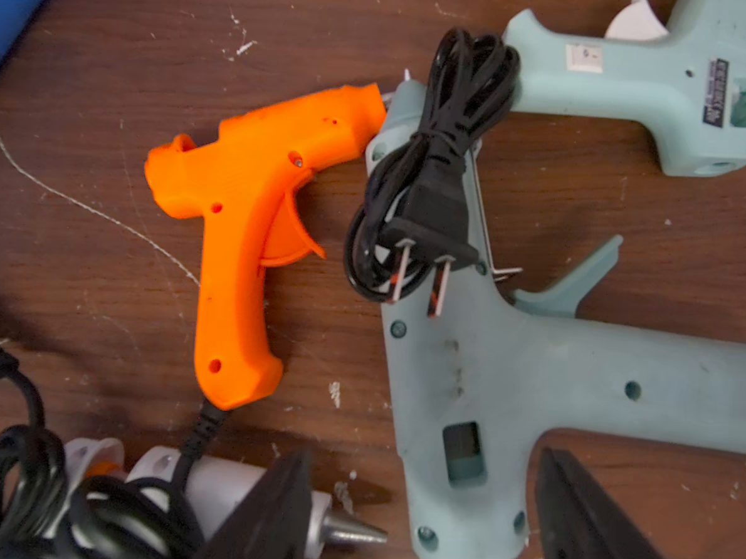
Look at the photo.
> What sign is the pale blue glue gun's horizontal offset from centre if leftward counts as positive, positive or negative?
negative
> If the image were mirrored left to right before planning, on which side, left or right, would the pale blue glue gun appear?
left
